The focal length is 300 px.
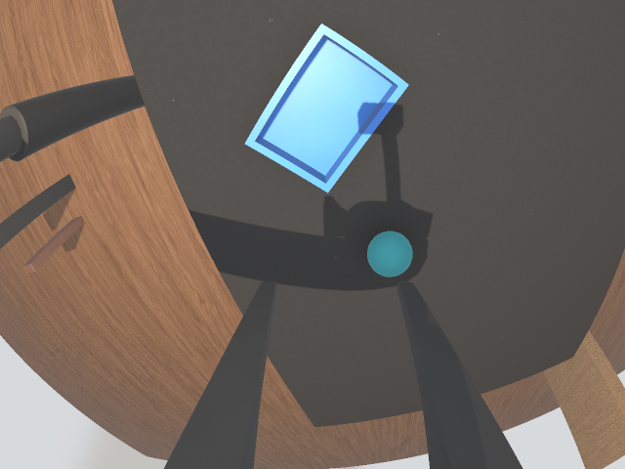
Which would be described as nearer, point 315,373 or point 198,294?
point 315,373

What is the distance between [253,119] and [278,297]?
0.257m

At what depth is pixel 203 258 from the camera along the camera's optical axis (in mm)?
1463

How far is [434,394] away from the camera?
0.298ft

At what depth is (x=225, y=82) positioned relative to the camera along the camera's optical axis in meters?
0.284

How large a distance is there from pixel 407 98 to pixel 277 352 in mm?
455

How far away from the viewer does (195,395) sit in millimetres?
2271

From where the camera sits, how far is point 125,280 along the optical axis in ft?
5.135

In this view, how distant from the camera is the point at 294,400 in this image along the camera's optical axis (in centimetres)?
223.1

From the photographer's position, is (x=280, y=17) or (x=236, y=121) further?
(x=236, y=121)

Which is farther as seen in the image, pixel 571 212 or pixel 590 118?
pixel 571 212

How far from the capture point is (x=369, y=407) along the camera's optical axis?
2.111 ft

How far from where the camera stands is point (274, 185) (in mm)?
347

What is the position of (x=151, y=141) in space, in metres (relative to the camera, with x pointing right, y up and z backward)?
(-0.698, 0.405, -1.139)

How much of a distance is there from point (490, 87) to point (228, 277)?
1.403 feet

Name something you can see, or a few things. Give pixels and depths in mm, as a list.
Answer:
- ball (390, 253): 336 mm
- tray (325, 108): 298 mm

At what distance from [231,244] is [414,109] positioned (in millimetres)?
282

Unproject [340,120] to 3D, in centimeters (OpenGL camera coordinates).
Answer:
(3.0, 12.1, -30.4)
